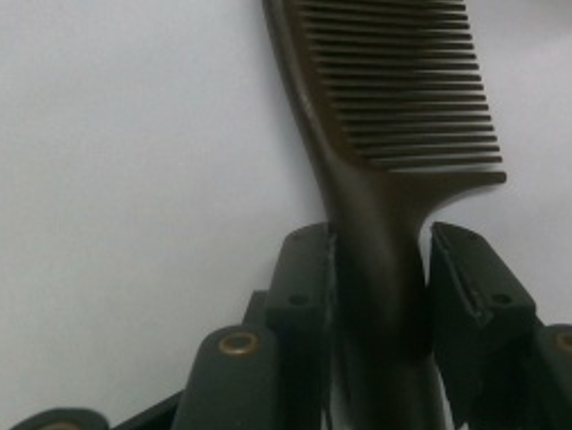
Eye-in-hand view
20 centimetres: is pixel (462,93) farther than that from the camera?
A) Yes
B) No
Answer: B
What's nearer the camera in this picture, pixel (96,30) or pixel (489,419)?
A) pixel (489,419)
B) pixel (96,30)
Answer: A
Roughly how much farther back than pixel (315,295) is pixel (134,401)?
A) 5.3 centimetres
B) 3.1 centimetres
Answer: B
From this vantage point, how far off is pixel (496,390)?
A) 26.6 centimetres
B) 13.7 centimetres
C) 7.0 centimetres
Answer: C
Tell me how far into the scene pixel (152,200) sits, measured from the camera.
A) 11.0 centimetres
B) 7.0 centimetres
Answer: A
